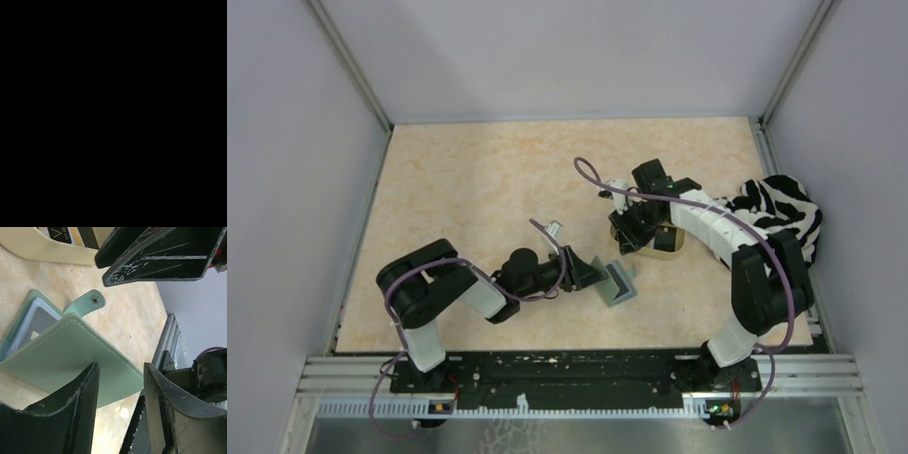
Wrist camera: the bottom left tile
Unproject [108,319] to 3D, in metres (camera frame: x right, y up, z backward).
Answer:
(-0.007, 0.031, -0.307)

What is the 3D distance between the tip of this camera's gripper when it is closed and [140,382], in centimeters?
3.5

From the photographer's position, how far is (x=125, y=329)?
35.0 cm

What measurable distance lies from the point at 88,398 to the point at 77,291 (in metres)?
0.186

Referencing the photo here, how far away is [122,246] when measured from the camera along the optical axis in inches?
6.47

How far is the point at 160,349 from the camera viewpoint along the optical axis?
1.594 ft

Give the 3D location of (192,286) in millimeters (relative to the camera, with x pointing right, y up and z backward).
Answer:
(244, 166, -624)

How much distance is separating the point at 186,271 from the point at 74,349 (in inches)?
4.22

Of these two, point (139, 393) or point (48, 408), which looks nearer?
point (48, 408)

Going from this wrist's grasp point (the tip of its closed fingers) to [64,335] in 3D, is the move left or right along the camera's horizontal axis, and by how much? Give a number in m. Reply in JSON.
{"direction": "left", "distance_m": 0.035}

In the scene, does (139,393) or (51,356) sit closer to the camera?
(51,356)

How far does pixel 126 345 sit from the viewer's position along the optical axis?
339mm

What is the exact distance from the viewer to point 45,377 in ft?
0.518

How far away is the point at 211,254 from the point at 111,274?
72mm

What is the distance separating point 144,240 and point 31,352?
0.103 m

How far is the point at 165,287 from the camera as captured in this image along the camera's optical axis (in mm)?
655

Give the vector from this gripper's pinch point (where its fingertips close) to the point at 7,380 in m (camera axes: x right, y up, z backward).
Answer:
(-0.085, -0.011, -0.008)

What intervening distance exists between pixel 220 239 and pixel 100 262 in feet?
0.297

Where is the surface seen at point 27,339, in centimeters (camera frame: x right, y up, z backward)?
(-7.3, 0.1, -17.7)

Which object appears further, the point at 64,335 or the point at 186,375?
the point at 186,375

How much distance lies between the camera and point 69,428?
2.50 inches

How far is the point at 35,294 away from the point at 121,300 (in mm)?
189

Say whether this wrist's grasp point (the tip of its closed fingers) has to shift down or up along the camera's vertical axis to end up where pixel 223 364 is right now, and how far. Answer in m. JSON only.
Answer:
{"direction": "down", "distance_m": 0.023}

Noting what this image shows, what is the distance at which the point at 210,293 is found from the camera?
613mm

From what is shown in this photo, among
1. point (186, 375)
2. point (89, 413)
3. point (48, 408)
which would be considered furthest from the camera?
point (186, 375)

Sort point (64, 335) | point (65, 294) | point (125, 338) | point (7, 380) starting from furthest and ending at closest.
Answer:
1. point (125, 338)
2. point (65, 294)
3. point (7, 380)
4. point (64, 335)

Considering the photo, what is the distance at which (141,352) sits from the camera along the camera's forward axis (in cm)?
38.6
